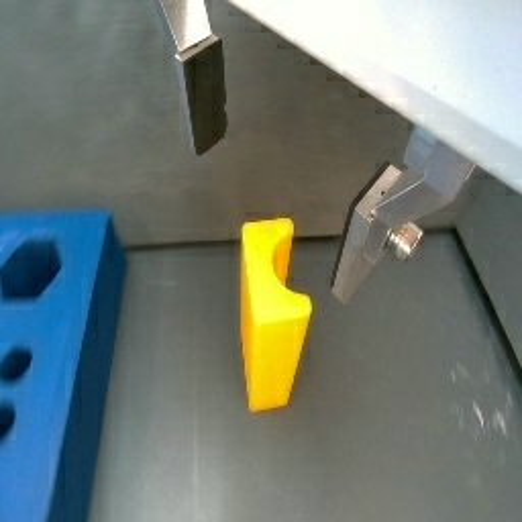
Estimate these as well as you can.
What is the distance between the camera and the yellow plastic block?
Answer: 15.2 cm
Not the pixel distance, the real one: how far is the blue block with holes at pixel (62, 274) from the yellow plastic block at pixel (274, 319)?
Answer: 15.8 cm
